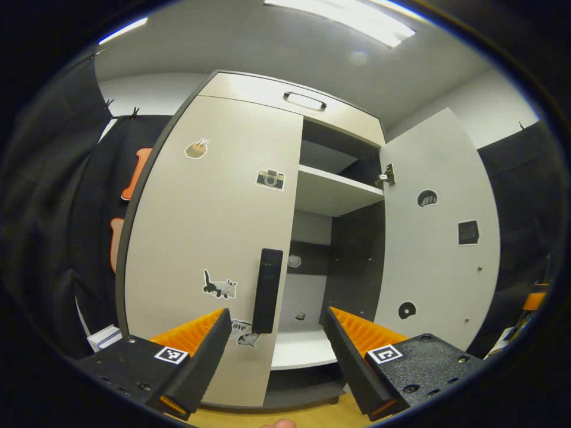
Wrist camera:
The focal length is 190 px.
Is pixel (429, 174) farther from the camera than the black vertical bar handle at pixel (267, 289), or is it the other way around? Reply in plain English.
The farther one is pixel (429, 174).
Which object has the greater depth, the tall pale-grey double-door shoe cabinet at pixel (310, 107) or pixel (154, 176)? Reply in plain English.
The tall pale-grey double-door shoe cabinet at pixel (310, 107) is further away.
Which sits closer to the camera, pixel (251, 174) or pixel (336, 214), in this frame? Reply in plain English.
Going with pixel (251, 174).
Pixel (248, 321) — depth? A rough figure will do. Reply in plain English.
I'd estimate 25 cm.
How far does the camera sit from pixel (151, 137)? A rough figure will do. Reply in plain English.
Around 75 cm.
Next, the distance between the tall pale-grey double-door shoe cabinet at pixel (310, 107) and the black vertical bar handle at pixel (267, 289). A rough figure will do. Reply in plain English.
45 cm
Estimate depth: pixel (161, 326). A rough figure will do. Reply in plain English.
Around 20 cm.
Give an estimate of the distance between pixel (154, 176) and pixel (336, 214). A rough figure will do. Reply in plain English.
~53 cm
